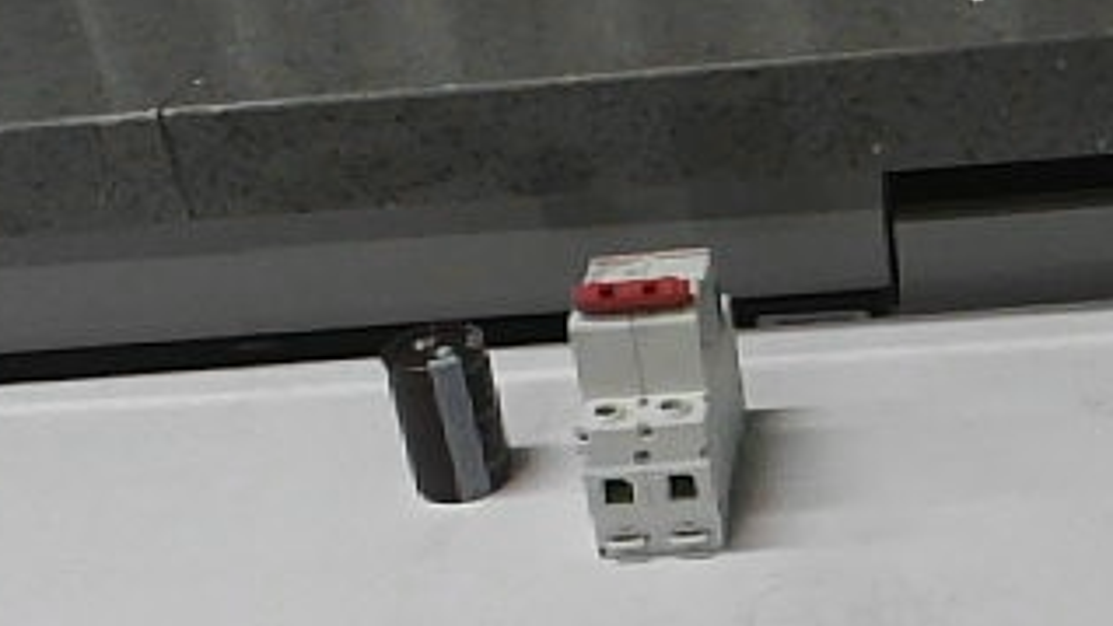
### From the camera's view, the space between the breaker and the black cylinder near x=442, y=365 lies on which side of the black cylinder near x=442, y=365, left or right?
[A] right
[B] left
[A]

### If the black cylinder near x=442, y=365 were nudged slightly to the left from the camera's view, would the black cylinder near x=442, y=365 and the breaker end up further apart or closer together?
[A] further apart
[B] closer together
[A]

